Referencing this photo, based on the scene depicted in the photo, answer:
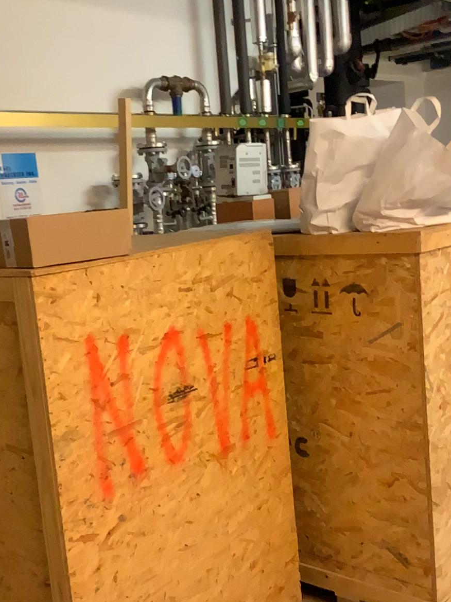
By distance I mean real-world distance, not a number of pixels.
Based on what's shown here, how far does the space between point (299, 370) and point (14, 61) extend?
2135 millimetres

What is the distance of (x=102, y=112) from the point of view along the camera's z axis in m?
4.29

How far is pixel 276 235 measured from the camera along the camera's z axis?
274 cm

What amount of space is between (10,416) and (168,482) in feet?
1.64

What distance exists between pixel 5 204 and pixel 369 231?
77.9 inches

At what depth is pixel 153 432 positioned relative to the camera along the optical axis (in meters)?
2.23

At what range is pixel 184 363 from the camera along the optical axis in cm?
234

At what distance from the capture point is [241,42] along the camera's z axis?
4.91 meters

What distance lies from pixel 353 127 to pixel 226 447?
3.57 feet

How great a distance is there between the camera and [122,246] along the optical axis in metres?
2.11

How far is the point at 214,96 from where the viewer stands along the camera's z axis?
484cm

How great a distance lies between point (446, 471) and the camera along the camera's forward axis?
270 centimetres

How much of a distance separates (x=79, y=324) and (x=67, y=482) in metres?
0.38

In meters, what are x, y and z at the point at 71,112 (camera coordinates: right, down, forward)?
(-0.77, -0.95, 4.13)

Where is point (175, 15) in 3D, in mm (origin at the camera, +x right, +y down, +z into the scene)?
(-292, -1683, 4866)

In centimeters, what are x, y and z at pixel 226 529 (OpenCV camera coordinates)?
(0, 70, 251)

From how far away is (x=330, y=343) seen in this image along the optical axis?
2788mm

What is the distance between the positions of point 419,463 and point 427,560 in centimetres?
33
